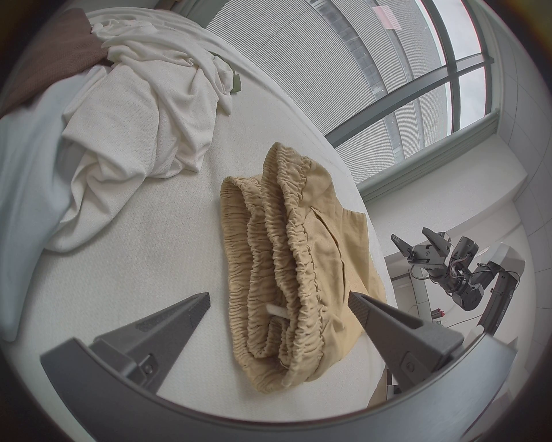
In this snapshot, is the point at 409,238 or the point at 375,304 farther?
the point at 409,238

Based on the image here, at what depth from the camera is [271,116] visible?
0.983 ft

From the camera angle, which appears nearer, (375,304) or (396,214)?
(375,304)

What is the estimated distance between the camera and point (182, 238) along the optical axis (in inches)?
3.40

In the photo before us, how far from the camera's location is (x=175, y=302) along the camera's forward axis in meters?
0.068

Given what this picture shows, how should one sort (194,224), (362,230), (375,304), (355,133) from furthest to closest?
(355,133) → (362,230) → (194,224) → (375,304)

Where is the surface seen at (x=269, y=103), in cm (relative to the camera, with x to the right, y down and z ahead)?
(-1.6, -31.4, 33.3)

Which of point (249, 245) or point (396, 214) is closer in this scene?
point (249, 245)

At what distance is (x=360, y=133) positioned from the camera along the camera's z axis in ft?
3.665

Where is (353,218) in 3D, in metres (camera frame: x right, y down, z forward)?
(0.165, -0.005, 0.293)

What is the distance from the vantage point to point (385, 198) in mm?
1671

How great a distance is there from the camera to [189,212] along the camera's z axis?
0.097 m

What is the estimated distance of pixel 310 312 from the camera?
0.070 m

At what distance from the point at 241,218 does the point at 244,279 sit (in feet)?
0.145

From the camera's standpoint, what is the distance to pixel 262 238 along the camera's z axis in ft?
0.312

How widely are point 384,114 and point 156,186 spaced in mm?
1582

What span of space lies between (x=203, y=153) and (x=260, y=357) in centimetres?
16.0

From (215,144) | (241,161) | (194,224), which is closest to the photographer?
(194,224)

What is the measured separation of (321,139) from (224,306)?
901 mm

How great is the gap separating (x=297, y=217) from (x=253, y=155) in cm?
13.1

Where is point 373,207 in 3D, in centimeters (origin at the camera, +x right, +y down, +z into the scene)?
(132.2, -18.4, 176.8)

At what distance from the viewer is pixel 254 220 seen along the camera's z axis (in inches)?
3.83

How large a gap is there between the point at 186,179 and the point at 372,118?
59.11 inches
